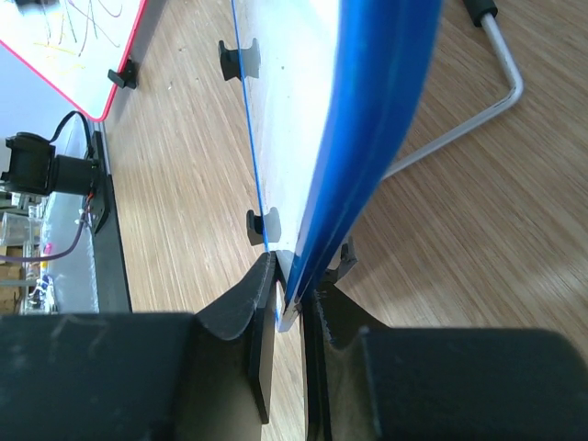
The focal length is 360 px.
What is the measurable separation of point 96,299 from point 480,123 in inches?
23.60

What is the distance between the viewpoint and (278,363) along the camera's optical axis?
243mm

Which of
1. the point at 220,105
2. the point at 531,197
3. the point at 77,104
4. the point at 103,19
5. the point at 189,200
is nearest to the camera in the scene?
the point at 531,197

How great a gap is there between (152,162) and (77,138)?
46.3 centimetres

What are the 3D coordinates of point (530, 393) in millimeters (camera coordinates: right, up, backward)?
(21, -16, -33)

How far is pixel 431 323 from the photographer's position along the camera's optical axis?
6.66 inches

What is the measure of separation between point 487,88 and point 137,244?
1.430 ft

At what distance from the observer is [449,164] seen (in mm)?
170

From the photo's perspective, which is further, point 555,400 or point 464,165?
point 464,165

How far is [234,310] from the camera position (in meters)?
0.08

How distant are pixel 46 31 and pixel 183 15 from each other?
0.873 feet

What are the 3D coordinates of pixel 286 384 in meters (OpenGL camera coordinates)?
(-0.006, -0.108, -0.236)

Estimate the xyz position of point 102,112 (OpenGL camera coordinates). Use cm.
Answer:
(-30.5, 17.0, -56.4)

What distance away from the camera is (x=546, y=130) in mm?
142

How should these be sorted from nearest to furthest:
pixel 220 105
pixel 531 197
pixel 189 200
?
1. pixel 531 197
2. pixel 220 105
3. pixel 189 200

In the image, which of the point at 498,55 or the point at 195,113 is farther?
the point at 195,113

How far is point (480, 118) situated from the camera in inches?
6.35

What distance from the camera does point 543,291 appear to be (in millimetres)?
137

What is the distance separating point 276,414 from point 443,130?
0.20 meters

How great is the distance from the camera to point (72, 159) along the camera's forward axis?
588mm

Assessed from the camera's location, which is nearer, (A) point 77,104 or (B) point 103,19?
(B) point 103,19

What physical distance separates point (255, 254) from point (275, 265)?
0.15m

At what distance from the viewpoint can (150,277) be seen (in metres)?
0.42
